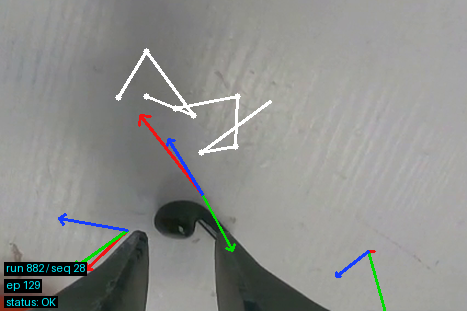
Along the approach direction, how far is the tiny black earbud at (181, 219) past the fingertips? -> 1.3 cm
